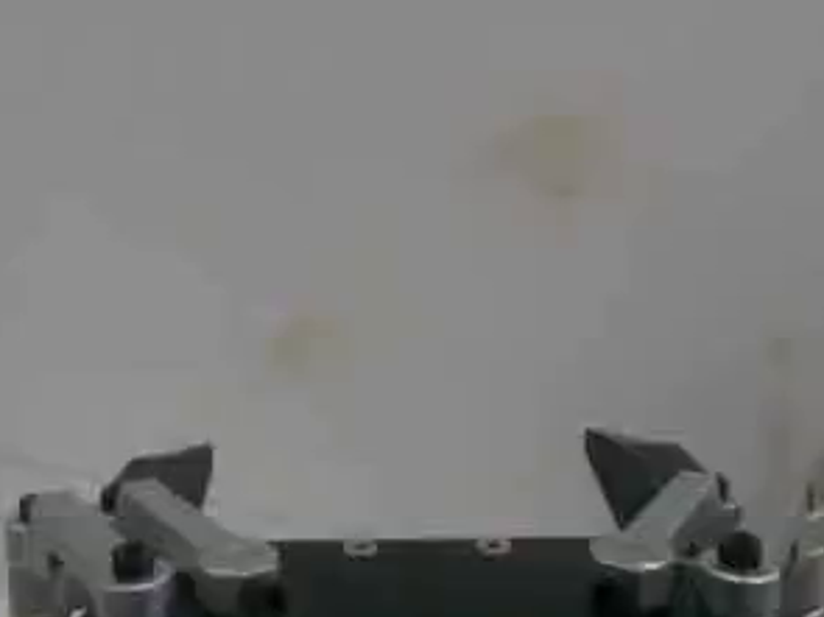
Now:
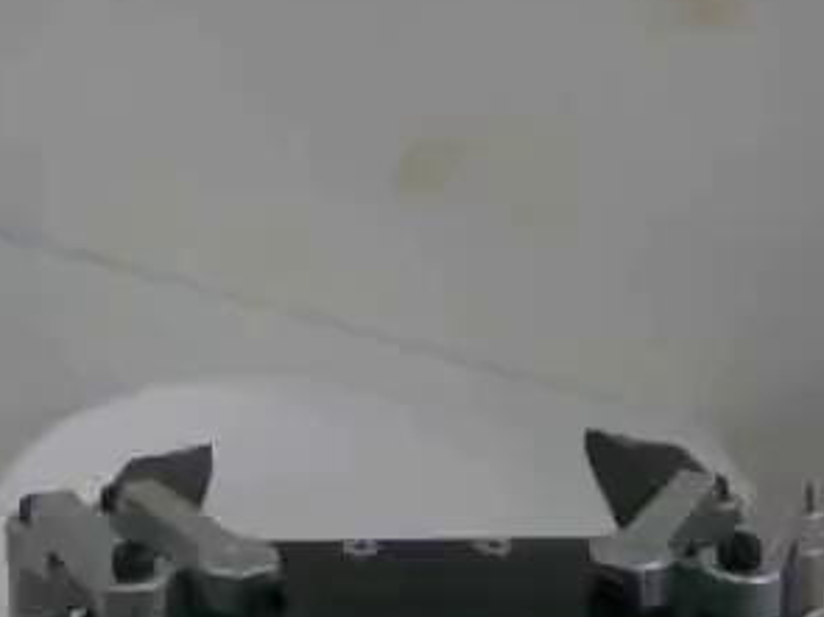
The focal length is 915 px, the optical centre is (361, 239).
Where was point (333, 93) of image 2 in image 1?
[211, 284]
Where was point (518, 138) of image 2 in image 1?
[388, 317]
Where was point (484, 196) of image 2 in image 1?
[361, 375]
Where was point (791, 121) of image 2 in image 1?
[645, 288]
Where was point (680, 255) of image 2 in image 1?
[554, 422]
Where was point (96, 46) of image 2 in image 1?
out of view
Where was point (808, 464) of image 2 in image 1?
out of view
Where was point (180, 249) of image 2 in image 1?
[70, 441]
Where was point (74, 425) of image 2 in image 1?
out of view
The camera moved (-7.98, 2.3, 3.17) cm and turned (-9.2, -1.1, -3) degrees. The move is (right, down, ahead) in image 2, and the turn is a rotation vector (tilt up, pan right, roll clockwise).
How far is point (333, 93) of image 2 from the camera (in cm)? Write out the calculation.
Match in image 1: (211, 284)
Lens distortion: small
Without the rotation = (211, 284) rotated by (9.2, 1.1, 3) degrees = (230, 129)
Parallax in x = 230 - 333 = -103 px
Pixels from centre = 230 - 361 = -131 px
Depth = (focal length × move right - pixels from centre × move ahead) / parallax = (915 × (-7.98) - (-131) × 3.17) / (-103) = (-7301.7 - (-415.27)) / (-103) = -6886.43 / (-103) = 66.9 cm
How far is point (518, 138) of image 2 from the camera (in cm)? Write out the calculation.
Match in image 1: (388, 317)
Lens distortion: small
Without the rotation = (388, 317) rotated by (9.2, 1.1, 3) degrees = (405, 172)
Parallax in x = 405 - 518 = -113 px
Pixels from centre = 405 - 361 = 44 px
Depth = (focal length × move right - pixels from centre × move ahead) / parallax = (915 × (-7.98) - 44 × 3.17) / (-113) = (-7301.7 - 139.48) / (-113) = -7441.18 / (-113) = 65.9 cm
